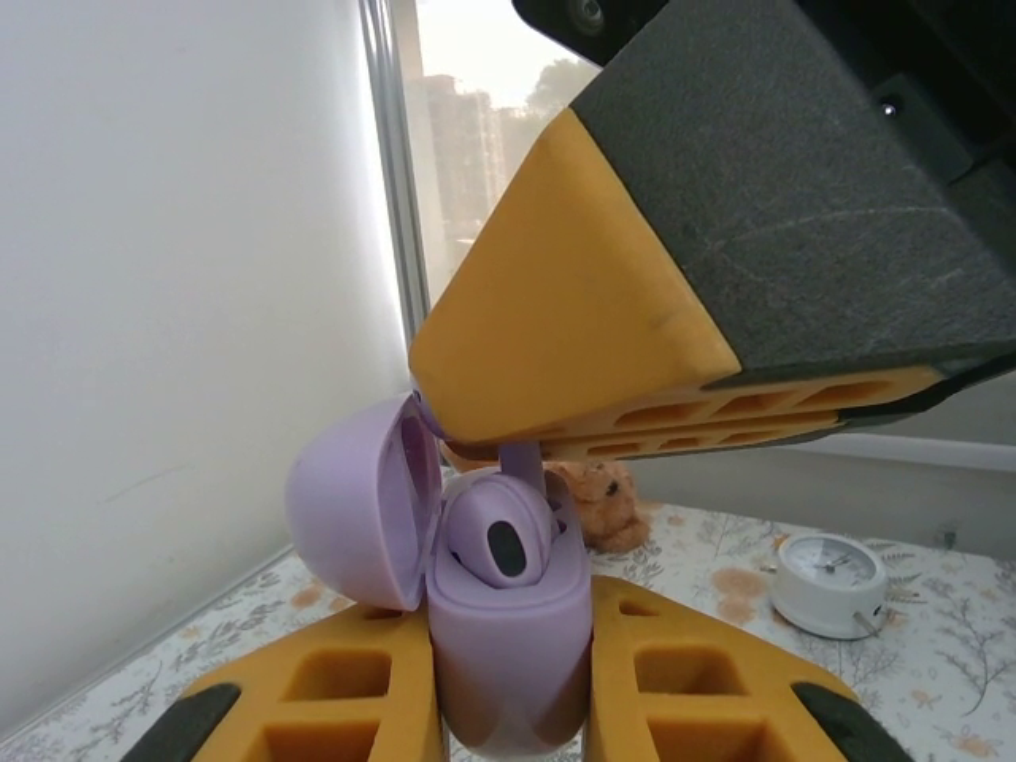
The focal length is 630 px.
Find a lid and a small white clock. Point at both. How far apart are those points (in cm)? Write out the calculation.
Lid: pixel (365, 483), depth ≈ 7.0 cm
Small white clock: pixel (831, 586), depth ≈ 48.4 cm
Offset across the image ≈ 31.1 cm
Depth offset = 48.4 − 7.0 = 41.4 cm
Distance = √(offset across the image² + depth offset²) = √(31.1² + 41.4²) = 51.8 cm
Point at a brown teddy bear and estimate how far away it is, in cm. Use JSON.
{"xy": [600, 484], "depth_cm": 62.2}
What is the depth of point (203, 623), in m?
0.590
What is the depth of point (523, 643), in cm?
6.7
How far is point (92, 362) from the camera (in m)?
0.566
